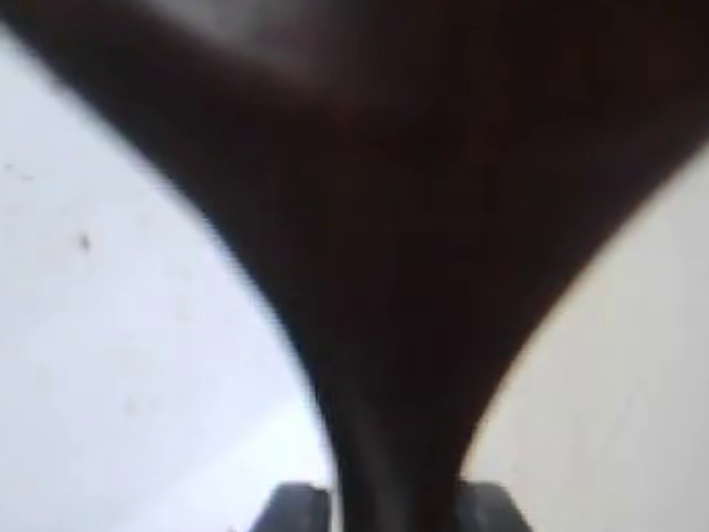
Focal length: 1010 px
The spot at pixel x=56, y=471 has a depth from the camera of 17.9 centimetres.
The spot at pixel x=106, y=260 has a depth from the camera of 17.9 centimetres.
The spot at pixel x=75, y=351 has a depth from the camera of 17.8 centimetres.
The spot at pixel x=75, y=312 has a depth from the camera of 17.6 centimetres.
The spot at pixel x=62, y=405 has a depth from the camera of 17.8 centimetres.
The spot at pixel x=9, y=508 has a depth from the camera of 17.3 centimetres.
